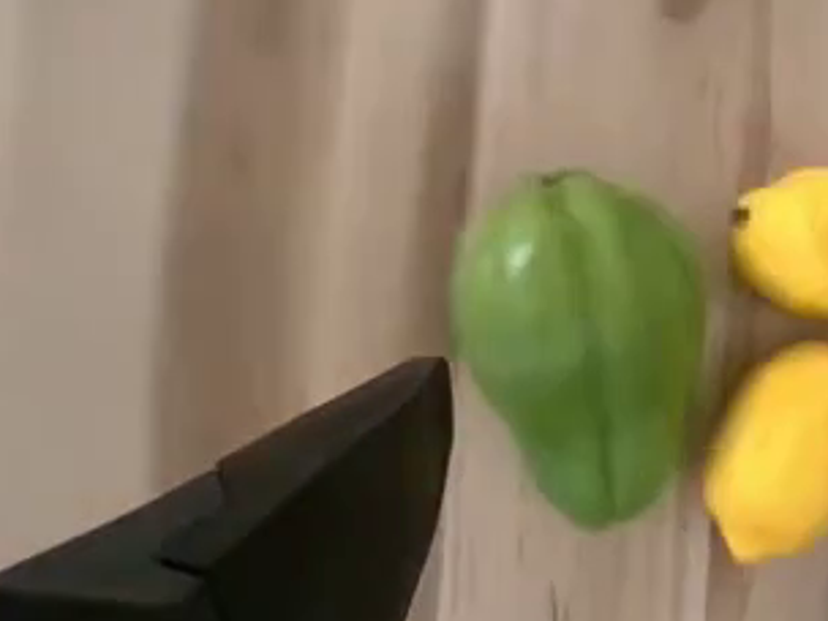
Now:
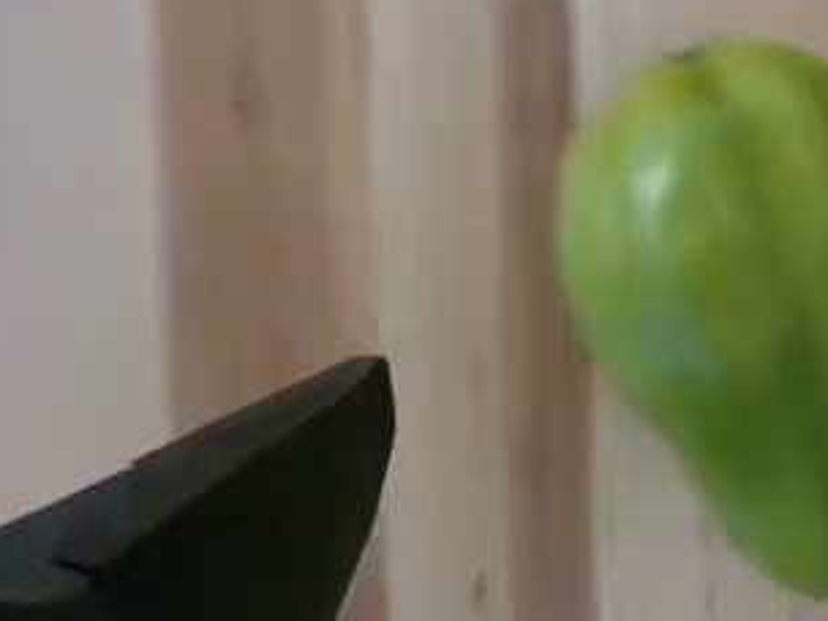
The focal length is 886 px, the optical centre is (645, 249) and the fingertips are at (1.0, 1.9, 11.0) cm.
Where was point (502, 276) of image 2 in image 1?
[405, 298]
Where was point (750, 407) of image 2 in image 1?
[561, 404]
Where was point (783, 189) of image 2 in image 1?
[596, 273]
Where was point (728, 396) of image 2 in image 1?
[549, 396]
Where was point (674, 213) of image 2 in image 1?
[530, 277]
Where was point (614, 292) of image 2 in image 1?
[487, 321]
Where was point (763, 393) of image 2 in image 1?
[570, 396]
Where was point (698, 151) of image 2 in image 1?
[548, 242]
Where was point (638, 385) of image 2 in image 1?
[496, 383]
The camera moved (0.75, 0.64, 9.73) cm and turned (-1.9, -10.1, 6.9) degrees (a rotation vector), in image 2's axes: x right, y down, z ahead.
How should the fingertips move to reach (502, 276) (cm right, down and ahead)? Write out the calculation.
Match in image 1: (405, 298)
Lens distortion: small
Without the rotation = (405, 298) rotated by (1.9, 10.1, -6.9) degrees = (572, 286)
Parallax in x = 572 - 502 = 70 px
Pixels from centre = 572 - 645 = -73 px
Depth = (focal length * move right - pixels from centre * move ahead) / parallax = (886 * 0.75 - (-73) * 9.73) / 70 = (664.5 - (-710.29)) / 70 = 1374.79 / 70 = 19.6 cm
Right of the camera = (x - centre x) * depth / focal length = (502 - 645) * 19.6 / 886 = -3.2 cm
Down from the camera = (y - centre y) * depth / focal length = (276 - 249) * 19.6 / 886 = 0.6 cm
From the fingertips = (right, down, depth) - fingertips = (-3.2, 0.6, 19.6) - (1.0, 1.9, 11.0) = (-4.2, -1.3, 8.6) cm
Between the fingers? no
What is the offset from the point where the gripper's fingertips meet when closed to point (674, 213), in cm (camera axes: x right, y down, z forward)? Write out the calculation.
Match in image 1: (530, 277)
Lens distortion: small
Without the rotation = (530, 277) rotated by (1.9, 10.1, -6.9) degrees = (689, 252)
Parallax in y = 252 - 213 = 39 px
Pixels from centre = 252 - 249 = 3 px
Depth = (focal length * move down - pixels from centre * move ahead) / parallax = (886 * 0.64 - 3 * 9.73) / 39 = (567.04 - 29.19) / 39 = 537.85 / 39 = 13.8 cm
Right of the camera = (x - centre x) * depth / focal length = (674 - 645) * 13.8 / 886 = 0.5 cm
Down from the camera = (y - centre y) * depth / focal length = (213 - 249) * 13.8 / 886 = -0.6 cm
From the fingertips = (right, down, depth) - fingertips = (0.5, -0.6, 13.8) - (1.0, 1.9, 11.0) = (-0.5, -2.5, 2.8) cm
Between the fingers? no
